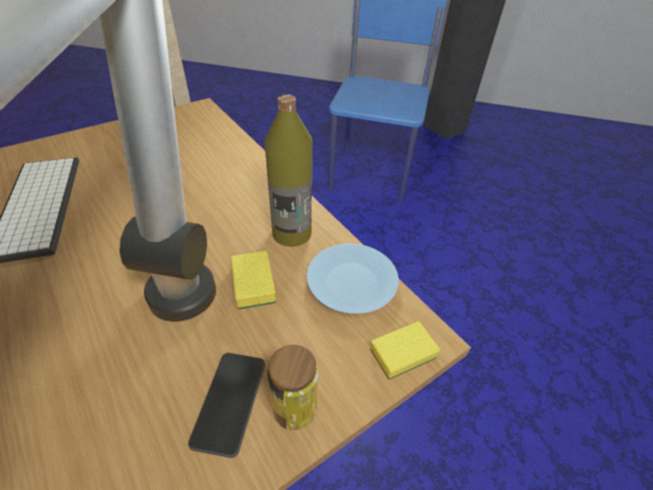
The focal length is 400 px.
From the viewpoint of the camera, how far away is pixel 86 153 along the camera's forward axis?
109.1 centimetres

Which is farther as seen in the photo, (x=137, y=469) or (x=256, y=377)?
(x=256, y=377)

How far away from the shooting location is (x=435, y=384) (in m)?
1.386

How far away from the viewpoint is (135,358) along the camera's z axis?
66.5 centimetres

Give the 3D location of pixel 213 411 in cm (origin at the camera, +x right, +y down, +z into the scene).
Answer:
(-17.0, 24.9, 59.8)

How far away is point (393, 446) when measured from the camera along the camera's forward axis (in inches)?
48.68

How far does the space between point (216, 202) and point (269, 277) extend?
0.307m

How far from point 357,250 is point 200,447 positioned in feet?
1.505

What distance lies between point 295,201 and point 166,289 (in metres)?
0.284

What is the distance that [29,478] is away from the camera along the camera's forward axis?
0.535 m

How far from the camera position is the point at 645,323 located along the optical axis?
159.6 cm

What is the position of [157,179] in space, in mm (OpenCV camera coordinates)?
(-244, -95, 573)

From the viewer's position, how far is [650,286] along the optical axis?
1739mm

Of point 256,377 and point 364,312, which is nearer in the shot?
point 256,377

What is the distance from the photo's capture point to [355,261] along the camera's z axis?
2.720ft

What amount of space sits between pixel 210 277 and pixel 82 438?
1.017ft

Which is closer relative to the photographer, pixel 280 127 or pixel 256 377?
pixel 256 377
